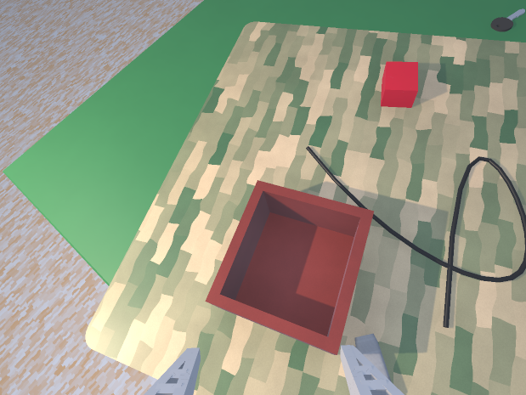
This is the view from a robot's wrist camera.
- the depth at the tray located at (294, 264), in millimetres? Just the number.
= 260
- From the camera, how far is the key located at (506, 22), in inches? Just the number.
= 13.5
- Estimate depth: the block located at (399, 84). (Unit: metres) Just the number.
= 0.301
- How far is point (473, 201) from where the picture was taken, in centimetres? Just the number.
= 26.4
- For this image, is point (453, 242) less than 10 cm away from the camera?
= no
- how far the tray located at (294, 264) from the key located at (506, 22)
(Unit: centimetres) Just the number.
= 35.8
